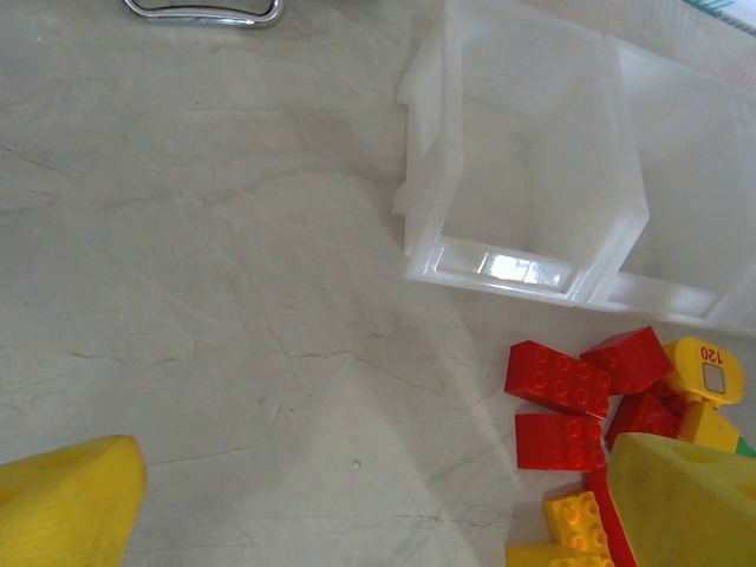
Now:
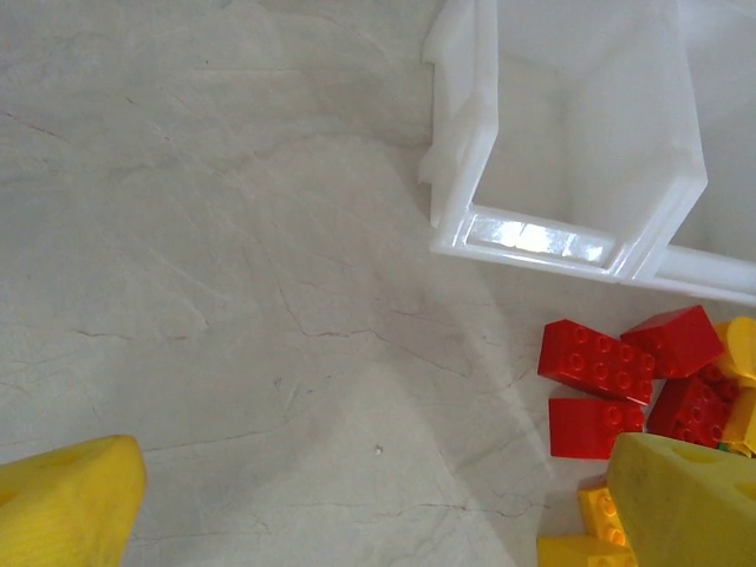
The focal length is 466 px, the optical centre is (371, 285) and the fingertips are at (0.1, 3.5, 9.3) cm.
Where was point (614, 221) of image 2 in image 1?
[571, 250]
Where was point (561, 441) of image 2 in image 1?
[527, 454]
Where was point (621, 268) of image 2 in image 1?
[578, 293]
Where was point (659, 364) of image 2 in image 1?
[614, 381]
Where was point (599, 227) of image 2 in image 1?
[557, 256]
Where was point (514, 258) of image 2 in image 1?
[481, 284]
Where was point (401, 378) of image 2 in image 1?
[377, 396]
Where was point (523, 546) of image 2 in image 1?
[493, 554]
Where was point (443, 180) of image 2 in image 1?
[415, 212]
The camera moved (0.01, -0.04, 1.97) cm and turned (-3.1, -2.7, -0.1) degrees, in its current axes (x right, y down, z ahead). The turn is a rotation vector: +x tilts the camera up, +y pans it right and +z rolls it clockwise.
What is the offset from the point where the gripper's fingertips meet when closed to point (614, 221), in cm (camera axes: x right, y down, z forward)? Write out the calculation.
Match in image 1: (571, 250)
Lens distortion: small, but the point shifts too little to triangulate reliably
Depth by eye ≈ 26.5 cm
Right of the camera ≈ 14.0 cm
Down from the camera ≈ -3.7 cm
From the fingertips = (right, down, depth) - fingertips = (14.0, -3.7, 26.5) - (0.1, 3.5, 9.3) = (13.9, -7.2, 17.2) cm
Would the fingertips close on that exact spot? no
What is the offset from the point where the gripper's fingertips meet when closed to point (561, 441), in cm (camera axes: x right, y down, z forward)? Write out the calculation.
Match in image 1: (527, 454)
Lens distortion: small
With the camera's turn undone = (527, 454) rotated by (3.1, 2.7, 0.1) degrees = (548, 429)
Shift in x = 548 - 561 = -13 px
Pixels from centre = 548 - 371 = 177 px
Depth = (focal length × move right - pixels from centre × move ahead) / shift = (466 × 0.01 - 177 × 1.97) / (-13) = (4.66 - 348.69) / (-13) = -344.03 / (-13) = 26.5 cm
Right of the camera ≈ 11.0 cm
Down from the camera ≈ 9.0 cm
From the fingertips = (right, down, depth) - fingertips = (11.0, 9.0, 26.5) - (0.1, 3.5, 9.3) = (10.9, 5.5, 17.2) cm
Would the fingertips close on that exact spot? no
